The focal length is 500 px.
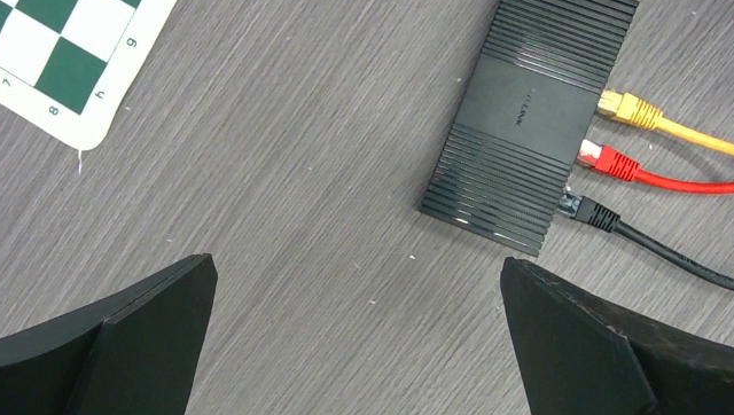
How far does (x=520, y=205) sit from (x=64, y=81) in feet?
0.926

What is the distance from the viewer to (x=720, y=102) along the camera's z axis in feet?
0.877

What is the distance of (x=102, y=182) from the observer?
30.4cm

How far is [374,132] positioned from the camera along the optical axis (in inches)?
11.29

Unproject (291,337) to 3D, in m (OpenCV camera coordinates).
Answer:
(-0.044, 0.077, 0.292)

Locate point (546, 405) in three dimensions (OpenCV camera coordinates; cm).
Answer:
(4.2, 4.6, 11.5)

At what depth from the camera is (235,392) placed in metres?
0.295

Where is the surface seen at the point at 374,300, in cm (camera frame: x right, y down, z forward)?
(0.4, 5.4, 28.7)

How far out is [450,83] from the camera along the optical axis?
28.2 centimetres

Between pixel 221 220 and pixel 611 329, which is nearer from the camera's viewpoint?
pixel 611 329

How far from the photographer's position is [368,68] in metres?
0.287

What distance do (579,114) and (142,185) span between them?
0.827 ft

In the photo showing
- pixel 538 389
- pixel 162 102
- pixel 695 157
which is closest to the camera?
pixel 538 389

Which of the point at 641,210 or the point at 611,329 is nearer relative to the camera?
the point at 611,329

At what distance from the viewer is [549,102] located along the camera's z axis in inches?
9.88

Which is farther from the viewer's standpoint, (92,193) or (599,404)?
(92,193)

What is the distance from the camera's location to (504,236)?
0.826ft

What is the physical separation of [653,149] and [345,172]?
171 millimetres

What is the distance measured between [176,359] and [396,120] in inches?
7.78

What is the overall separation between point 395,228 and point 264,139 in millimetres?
94

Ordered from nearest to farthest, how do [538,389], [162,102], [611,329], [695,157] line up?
[611,329], [538,389], [695,157], [162,102]

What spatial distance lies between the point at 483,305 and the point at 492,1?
0.172 meters

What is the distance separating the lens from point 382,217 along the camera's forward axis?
286 mm
